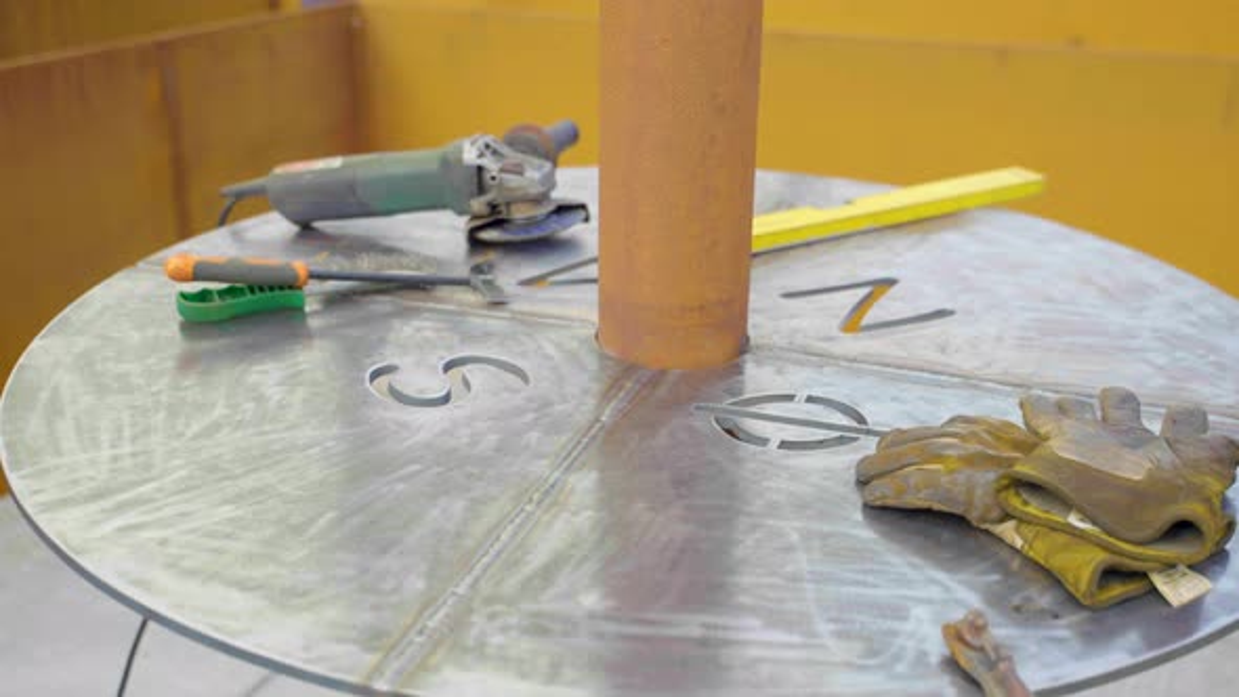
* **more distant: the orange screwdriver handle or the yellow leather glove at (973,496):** The orange screwdriver handle.
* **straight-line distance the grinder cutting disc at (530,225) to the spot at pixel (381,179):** 0.14 m.
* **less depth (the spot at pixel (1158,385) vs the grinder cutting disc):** The spot at pixel (1158,385).
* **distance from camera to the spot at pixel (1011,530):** 1.16 m.
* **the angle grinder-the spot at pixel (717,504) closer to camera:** The spot at pixel (717,504).
